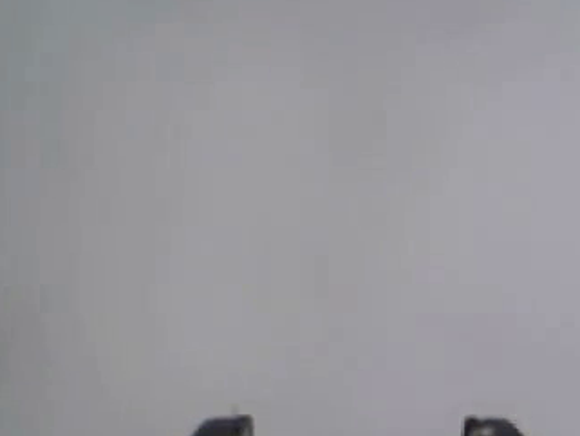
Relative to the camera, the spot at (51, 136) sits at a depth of 26.2 in.
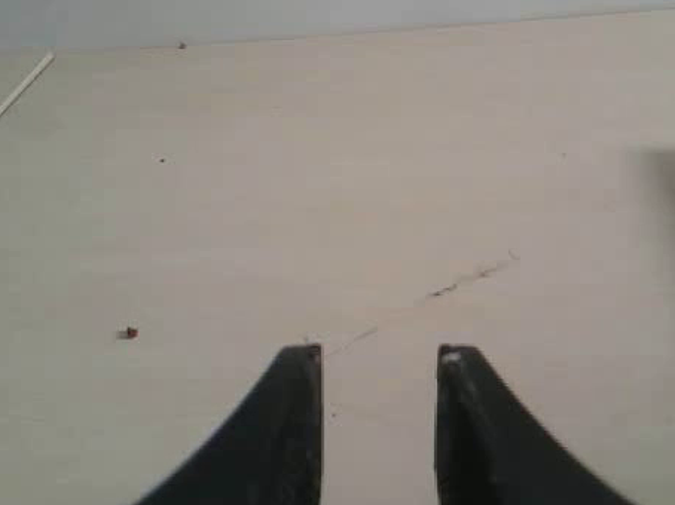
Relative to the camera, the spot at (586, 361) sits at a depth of 13.1 in.
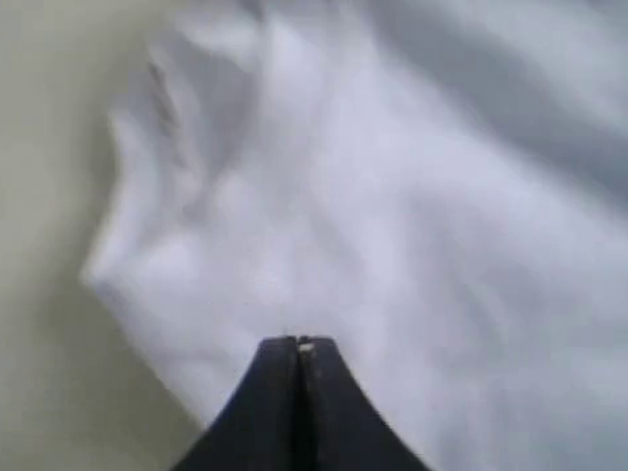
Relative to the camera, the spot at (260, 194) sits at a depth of 7.0 in.
